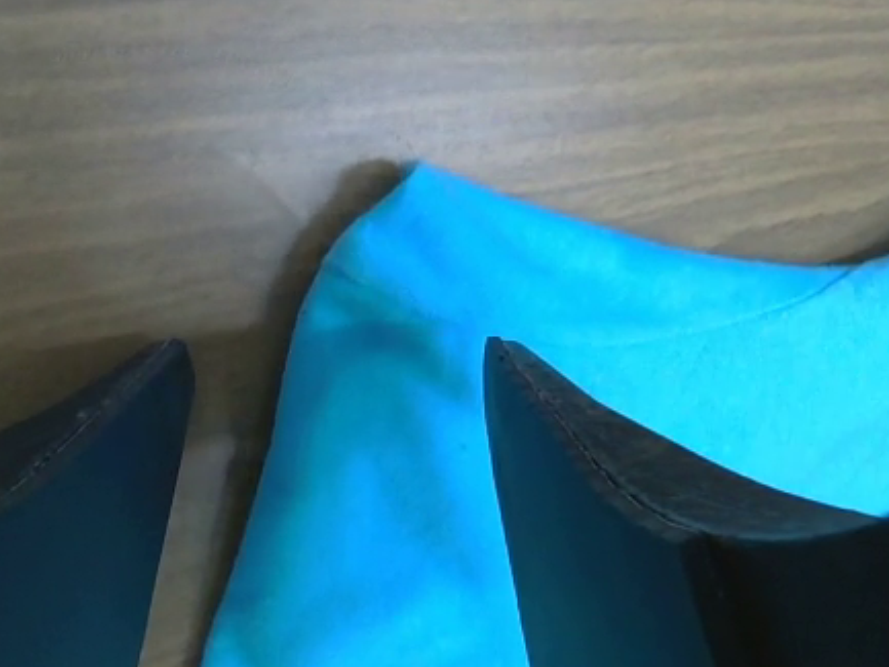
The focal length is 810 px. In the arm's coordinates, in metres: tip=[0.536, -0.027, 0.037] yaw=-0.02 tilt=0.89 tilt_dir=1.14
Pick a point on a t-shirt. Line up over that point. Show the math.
T-shirt: pixel (857, 386)
Where the gripper would land: (314, 343)
Error right in the image ≈ 0.178 m
Error up in the image ≈ -0.030 m
Image right, in the arm's axes = (cos(yaw), sin(yaw)) = (cos(-0.02), sin(-0.02)) = (1.000, -0.020)
Image up, in the arm's axes = (-sin(yaw), cos(yaw)) = (0.020, 1.000)
Move = error right × image right + error up × image up = 0.178 × (1.000, -0.020) + (-0.030) × (0.020, 1.000) = (0.177, -0.034) m
Target = tip + move = (0.536, -0.027) + (0.177, -0.034) = (0.713, -0.061) m
Length of the move = √(0.177² + (-0.034)²) = 0.180 m
Already lined up (within 0.02 m)? 0.180 ≥ 0.02, so no
